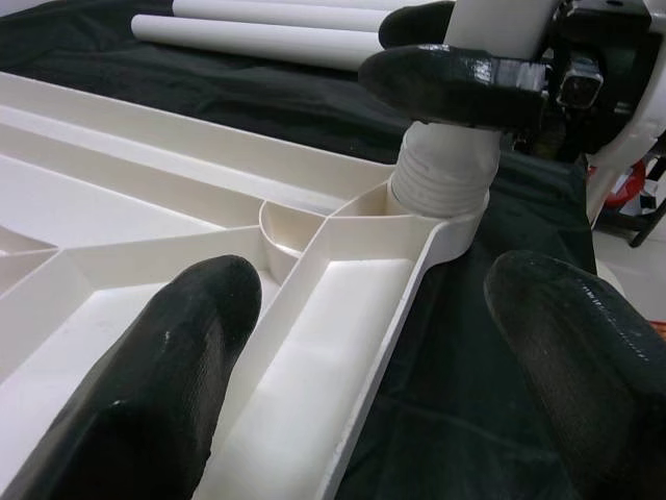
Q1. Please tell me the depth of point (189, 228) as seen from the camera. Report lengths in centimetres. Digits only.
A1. 24.6

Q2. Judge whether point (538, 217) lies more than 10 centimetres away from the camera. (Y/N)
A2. Y

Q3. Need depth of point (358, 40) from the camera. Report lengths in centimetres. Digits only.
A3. 36.7

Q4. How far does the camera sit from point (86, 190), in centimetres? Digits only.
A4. 27.8

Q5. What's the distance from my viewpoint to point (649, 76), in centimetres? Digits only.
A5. 13.7

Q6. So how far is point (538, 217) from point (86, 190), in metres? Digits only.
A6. 0.292

